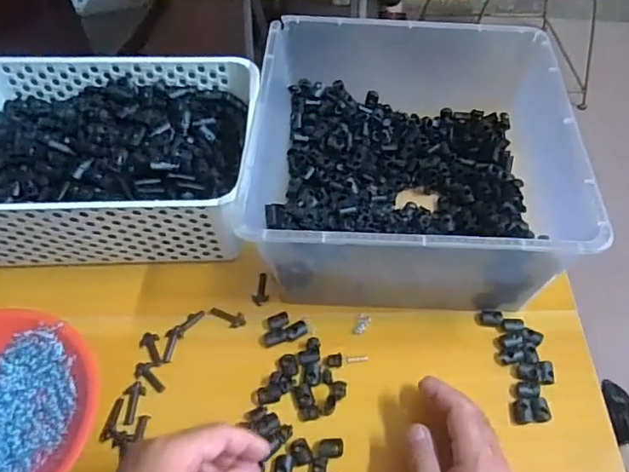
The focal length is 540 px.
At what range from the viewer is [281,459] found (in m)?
0.448

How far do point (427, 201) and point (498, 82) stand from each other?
6.66 inches

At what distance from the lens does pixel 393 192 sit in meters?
0.611

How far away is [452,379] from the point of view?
1.605ft

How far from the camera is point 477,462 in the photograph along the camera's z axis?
0.376 meters

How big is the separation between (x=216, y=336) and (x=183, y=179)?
153 mm

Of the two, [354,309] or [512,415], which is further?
[354,309]

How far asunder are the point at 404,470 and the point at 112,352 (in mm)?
280

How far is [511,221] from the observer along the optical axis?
0.542 meters

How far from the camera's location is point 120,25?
166.8cm

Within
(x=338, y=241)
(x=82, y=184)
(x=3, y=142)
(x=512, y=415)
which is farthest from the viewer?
(x=3, y=142)

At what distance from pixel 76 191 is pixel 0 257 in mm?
106

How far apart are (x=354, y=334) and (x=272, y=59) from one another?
0.285m

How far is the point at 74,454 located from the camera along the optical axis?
445mm

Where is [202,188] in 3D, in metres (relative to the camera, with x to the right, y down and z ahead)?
(-0.104, -0.045, 0.530)

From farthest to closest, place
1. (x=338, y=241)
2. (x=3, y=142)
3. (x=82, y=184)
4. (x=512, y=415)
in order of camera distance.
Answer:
(x=3, y=142) → (x=82, y=184) → (x=512, y=415) → (x=338, y=241)

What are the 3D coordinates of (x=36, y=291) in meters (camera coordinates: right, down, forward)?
(-0.265, 0.054, 0.549)

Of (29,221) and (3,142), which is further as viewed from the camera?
(3,142)

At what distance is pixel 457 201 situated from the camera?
1.959ft

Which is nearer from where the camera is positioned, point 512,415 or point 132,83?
point 512,415

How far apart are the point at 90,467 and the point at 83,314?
145mm

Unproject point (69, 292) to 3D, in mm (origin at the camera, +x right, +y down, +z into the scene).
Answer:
(-234, 55, 549)

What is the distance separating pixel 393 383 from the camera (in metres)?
0.486
